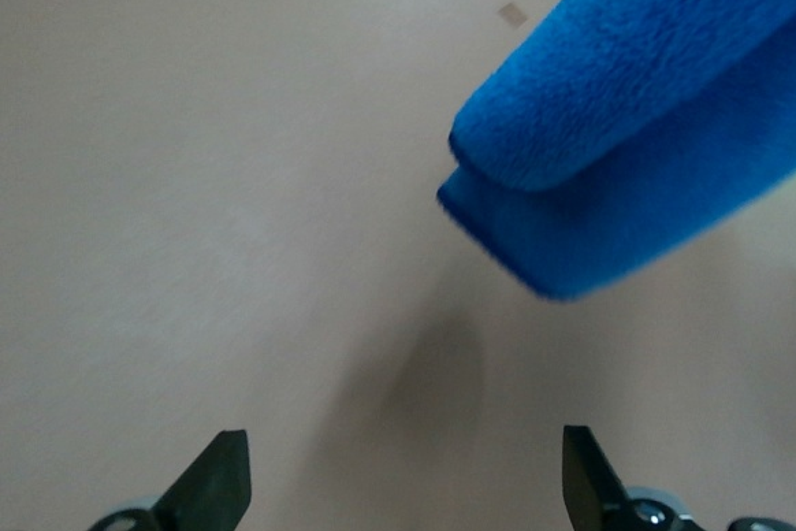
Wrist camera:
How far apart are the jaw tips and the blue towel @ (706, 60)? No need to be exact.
Approximately 15 centimetres.

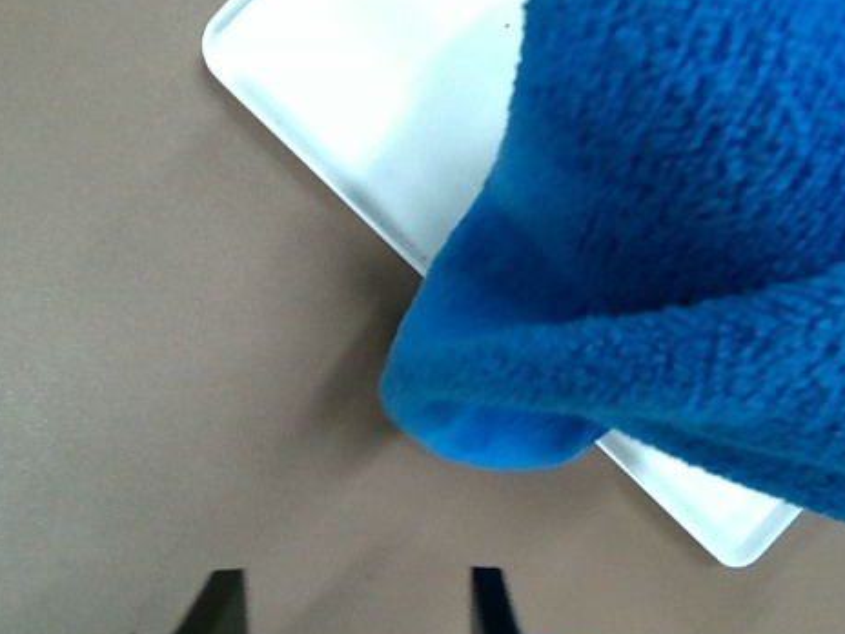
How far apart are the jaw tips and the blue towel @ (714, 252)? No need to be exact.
Approximately 12 centimetres.

